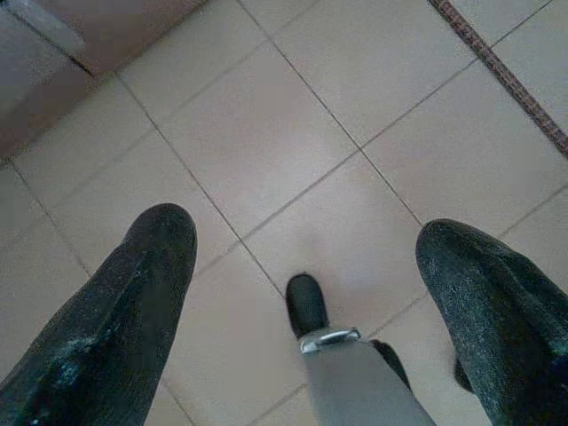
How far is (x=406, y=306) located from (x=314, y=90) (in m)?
0.46

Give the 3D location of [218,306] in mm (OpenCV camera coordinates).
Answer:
(-130, 187, 702)

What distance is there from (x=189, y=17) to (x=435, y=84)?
51.4 centimetres

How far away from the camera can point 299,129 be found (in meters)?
0.71

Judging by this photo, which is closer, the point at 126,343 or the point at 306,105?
the point at 126,343

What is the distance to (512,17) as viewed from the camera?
684 millimetres

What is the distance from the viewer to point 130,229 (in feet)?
0.28

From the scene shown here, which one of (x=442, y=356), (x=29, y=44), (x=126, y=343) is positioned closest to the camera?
(x=126, y=343)

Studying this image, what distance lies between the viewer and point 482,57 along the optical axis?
688 millimetres

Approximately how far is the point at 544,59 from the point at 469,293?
32.19 inches

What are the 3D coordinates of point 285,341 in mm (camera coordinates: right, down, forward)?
(1, 251, 690)

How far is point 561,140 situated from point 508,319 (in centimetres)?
79.0

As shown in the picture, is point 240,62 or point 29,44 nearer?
point 29,44

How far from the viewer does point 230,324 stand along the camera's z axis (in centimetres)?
69.8

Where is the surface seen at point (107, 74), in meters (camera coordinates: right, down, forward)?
(-0.366, -0.283, 0.735)

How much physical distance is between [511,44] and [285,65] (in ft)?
1.44

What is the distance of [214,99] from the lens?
72.1cm

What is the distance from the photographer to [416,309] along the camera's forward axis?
2.213 ft

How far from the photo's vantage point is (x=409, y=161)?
689 millimetres

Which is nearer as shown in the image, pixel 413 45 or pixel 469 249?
pixel 469 249

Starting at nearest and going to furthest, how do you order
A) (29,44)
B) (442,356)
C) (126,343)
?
1. (126,343)
2. (29,44)
3. (442,356)

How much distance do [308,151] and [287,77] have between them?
154mm

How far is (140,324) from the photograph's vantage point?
6.6 centimetres
